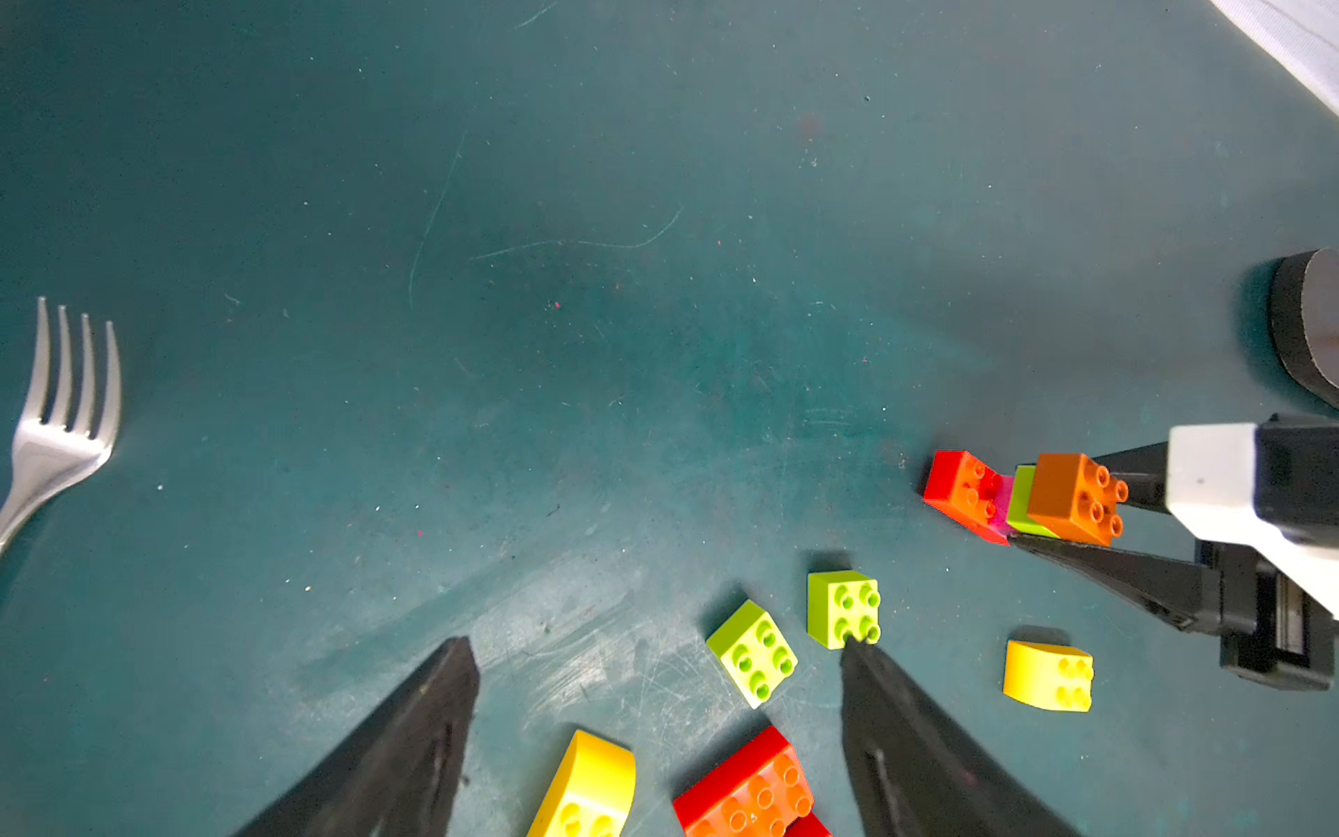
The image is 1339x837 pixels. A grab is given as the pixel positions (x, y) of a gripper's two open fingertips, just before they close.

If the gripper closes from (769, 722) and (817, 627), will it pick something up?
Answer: No

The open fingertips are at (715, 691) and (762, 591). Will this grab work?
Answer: Yes

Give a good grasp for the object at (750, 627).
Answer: [[709, 690], [785, 612]]

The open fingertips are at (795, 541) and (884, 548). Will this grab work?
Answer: No

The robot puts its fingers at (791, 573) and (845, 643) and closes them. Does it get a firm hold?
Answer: No

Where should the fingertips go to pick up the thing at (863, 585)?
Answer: [[784, 610], [887, 585]]

